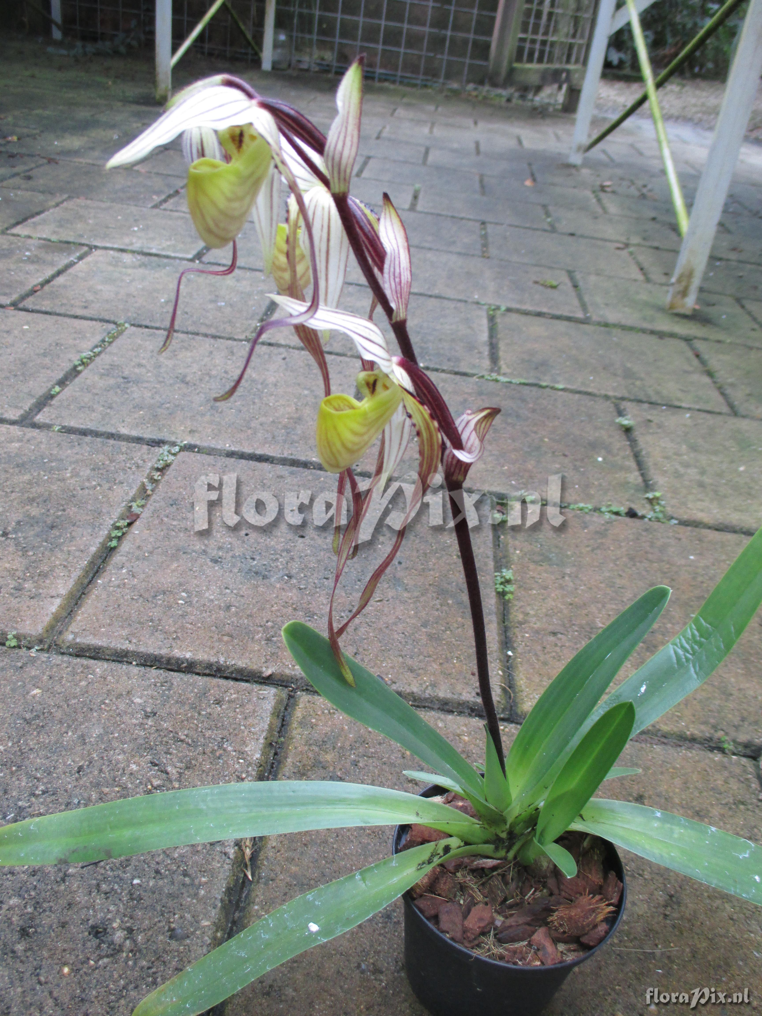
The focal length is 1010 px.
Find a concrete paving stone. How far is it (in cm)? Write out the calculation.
Location: (283, 586)
Edge pixels: (110, 565), (494, 614)
Apparent size = √((494 - 110)² + (614 - 565)²) = 387 px
Actual size ≈ 30.6 cm
Depth = focal length · actual size / apparent size = 1010 · 30.6 / 387 = 79.9 cm
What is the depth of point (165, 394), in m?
1.03
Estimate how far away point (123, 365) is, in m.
1.07
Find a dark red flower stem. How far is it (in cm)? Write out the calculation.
Location: (451, 487)
Edge pixels: (341, 194), (504, 771)
Apparent size = √((504 - 341)² + (771 - 194)²) = 600 px
Actual size ≈ 28.8 cm
Depth = focal length · actual size / apparent size = 1010 · 28.8 / 600 = 48.5 cm
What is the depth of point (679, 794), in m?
0.67
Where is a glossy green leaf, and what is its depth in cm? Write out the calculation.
Location: (575, 695)
Edge pixels: (510, 786), (658, 585)
Apparent size = √((658 - 510)² + (786 - 585)²) = 250 px
Actual size ≈ 13.5 cm
Depth = focal length · actual size / apparent size = 1010 · 13.5 / 250 = 54.5 cm
